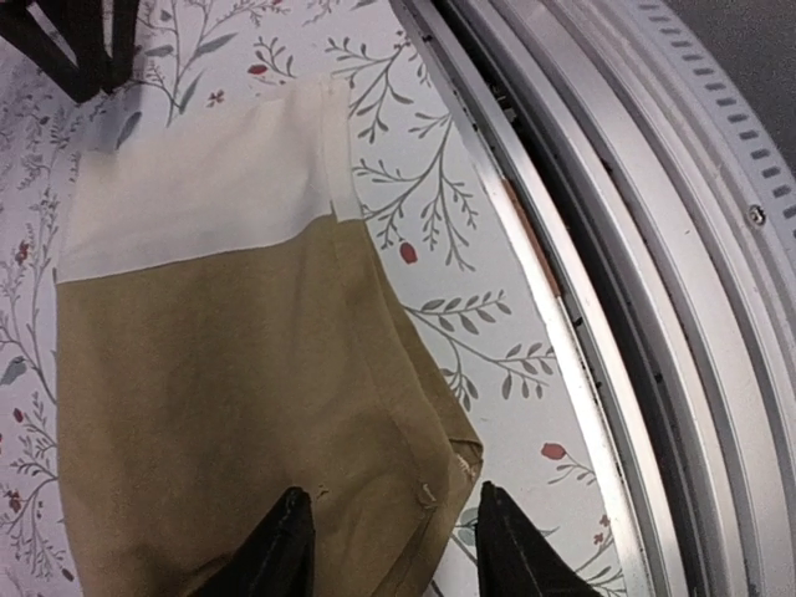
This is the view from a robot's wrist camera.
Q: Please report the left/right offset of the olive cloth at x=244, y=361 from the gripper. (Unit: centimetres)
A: Left by 5.3 cm
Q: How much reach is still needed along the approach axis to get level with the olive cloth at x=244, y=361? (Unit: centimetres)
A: 5.4 cm
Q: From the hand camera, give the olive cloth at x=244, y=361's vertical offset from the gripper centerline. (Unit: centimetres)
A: Up by 0.5 cm
